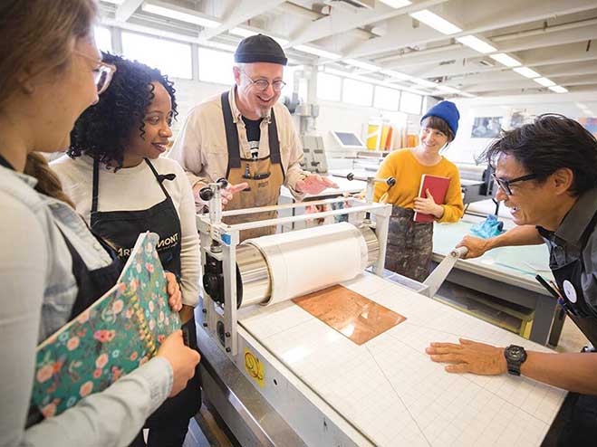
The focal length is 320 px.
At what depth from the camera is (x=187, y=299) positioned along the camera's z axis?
112 centimetres

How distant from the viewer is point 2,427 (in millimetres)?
355

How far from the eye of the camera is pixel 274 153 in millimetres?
1700

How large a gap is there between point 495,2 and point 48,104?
3.69m

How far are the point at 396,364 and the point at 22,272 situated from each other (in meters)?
0.83

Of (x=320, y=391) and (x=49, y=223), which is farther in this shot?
(x=320, y=391)

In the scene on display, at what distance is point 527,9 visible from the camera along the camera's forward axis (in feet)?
8.83

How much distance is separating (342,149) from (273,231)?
4880 mm

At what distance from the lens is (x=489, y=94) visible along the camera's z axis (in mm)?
7767

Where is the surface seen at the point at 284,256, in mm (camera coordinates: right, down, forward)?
(-49, 113, 1097)

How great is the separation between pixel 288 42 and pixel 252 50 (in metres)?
2.88

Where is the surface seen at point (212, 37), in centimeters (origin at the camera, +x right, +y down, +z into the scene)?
(-108, -235, 406)

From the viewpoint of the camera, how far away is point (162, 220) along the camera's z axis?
1.04m

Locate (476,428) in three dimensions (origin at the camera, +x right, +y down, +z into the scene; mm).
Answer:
(385, 444, 684)

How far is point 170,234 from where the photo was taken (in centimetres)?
106

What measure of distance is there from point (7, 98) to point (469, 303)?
2.97 metres

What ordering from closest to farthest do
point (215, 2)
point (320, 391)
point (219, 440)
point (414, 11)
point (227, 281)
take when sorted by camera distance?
point (320, 391) < point (227, 281) < point (219, 440) < point (414, 11) < point (215, 2)

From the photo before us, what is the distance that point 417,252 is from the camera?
1905 millimetres

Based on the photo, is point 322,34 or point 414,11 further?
point 322,34

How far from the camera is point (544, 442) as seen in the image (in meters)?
0.71

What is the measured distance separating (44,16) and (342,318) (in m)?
0.99

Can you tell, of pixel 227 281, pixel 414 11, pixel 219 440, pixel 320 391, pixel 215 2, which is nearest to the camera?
pixel 320 391

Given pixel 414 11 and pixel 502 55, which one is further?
pixel 502 55
